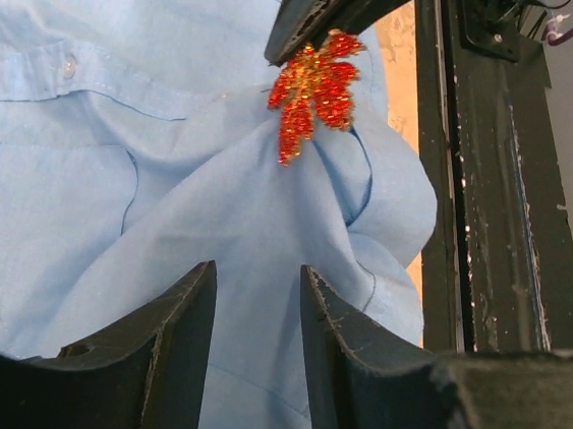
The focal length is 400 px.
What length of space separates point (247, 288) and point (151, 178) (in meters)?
0.11

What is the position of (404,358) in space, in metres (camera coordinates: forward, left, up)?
(0.070, -0.021, -0.025)

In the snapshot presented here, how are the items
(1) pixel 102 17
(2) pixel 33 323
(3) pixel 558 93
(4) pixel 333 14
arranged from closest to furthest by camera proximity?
(4) pixel 333 14, (2) pixel 33 323, (1) pixel 102 17, (3) pixel 558 93

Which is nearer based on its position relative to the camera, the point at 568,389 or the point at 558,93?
the point at 568,389

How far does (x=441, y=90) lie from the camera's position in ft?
1.25

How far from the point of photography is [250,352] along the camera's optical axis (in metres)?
0.18

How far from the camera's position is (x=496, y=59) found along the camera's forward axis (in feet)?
1.35

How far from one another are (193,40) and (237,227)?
189 millimetres

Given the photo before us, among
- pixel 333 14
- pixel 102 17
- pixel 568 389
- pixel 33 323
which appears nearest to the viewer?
pixel 568 389

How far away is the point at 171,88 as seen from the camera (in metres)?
0.27

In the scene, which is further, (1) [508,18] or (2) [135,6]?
(1) [508,18]

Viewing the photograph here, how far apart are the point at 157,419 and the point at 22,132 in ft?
0.71

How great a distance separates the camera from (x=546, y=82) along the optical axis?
425 mm

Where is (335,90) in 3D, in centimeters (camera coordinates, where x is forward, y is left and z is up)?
(12.2, -1.5, 3.8)

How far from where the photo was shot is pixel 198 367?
0.11m

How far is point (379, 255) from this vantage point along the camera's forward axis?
154 mm

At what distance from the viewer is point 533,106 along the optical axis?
0.40 metres

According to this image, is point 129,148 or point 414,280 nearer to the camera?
point 129,148

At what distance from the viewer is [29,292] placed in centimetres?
20.1

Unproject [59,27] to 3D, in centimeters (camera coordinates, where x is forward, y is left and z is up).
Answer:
(25.7, 15.1, 12.4)

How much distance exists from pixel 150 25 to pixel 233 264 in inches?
8.19

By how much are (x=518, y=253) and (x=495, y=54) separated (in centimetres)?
21.6

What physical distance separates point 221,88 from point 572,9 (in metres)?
0.49
